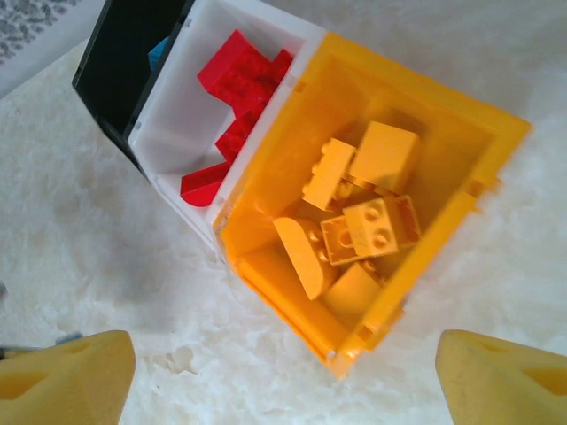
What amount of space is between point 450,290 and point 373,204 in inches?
3.36

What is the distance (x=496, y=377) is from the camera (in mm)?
69

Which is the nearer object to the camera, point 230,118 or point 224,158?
point 224,158

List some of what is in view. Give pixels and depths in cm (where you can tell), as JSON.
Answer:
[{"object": "black bin", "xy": [125, 53], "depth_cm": 35.3}, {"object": "white bin", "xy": [178, 133], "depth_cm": 30.8}, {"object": "blue lego", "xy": [160, 52]}, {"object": "orange bin", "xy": [275, 293], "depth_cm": 24.7}]

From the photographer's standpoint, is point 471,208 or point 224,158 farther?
point 224,158

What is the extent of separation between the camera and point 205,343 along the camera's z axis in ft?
1.095

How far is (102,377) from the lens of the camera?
79 millimetres

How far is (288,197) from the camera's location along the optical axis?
0.865ft

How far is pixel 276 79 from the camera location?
280 mm

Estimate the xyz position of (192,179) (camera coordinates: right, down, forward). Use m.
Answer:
(-0.080, -0.033, 0.308)

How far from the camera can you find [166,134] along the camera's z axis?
301mm

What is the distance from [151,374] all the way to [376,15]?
0.400 meters

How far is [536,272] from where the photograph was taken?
0.206m

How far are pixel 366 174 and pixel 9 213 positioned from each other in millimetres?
616

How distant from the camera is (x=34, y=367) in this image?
7.1cm

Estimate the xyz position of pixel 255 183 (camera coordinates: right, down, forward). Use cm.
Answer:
(-1.8, -2.1, 22.5)

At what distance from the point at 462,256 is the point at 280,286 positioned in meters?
0.124

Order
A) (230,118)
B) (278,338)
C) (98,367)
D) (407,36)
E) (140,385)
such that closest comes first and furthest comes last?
1. (98,367)
2. (407,36)
3. (278,338)
4. (230,118)
5. (140,385)
